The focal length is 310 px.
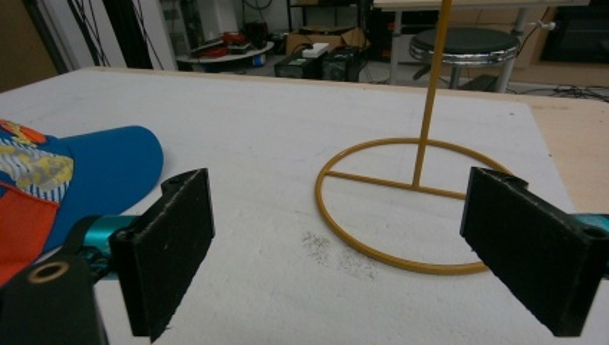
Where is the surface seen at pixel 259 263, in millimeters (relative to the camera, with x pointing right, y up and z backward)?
(-28, -57, -195)

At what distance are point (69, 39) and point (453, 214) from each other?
2.010 meters

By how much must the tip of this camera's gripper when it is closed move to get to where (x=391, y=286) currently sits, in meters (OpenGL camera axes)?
(0.040, -0.058, -0.062)

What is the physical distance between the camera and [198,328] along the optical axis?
0.533 feet

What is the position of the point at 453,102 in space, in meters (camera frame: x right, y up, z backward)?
(0.182, 0.085, -0.379)

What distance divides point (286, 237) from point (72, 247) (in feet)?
0.491

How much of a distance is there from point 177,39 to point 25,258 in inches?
115.47

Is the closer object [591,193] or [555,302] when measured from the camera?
[555,302]

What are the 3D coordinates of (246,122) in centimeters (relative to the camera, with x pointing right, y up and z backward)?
(-6.8, 5.8, -37.0)

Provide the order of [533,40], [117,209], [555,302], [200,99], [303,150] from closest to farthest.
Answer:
[555,302]
[117,209]
[303,150]
[200,99]
[533,40]

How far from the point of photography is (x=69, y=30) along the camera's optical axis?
5.138ft

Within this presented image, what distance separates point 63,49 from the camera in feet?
5.296

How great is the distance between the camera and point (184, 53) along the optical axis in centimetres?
276.9

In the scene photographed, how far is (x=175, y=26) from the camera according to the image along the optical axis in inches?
105.31

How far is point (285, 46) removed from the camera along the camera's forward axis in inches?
114.15

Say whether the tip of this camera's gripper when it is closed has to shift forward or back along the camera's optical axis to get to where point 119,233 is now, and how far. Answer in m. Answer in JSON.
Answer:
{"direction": "back", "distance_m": 0.047}

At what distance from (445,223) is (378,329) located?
93 mm

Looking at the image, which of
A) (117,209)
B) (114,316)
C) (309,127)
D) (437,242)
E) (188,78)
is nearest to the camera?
(114,316)

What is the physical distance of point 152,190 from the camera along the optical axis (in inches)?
10.60

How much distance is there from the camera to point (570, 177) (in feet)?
0.890

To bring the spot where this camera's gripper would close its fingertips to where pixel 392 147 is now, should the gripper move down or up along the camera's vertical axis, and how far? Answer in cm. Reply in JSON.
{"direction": "up", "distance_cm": 3.0}

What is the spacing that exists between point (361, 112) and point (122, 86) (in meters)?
0.416

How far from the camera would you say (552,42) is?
78.71 inches

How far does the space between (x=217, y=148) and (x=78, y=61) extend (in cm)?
181.1

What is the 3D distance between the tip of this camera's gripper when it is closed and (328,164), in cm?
16.4

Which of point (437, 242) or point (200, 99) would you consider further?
point (200, 99)

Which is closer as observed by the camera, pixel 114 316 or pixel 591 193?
pixel 114 316
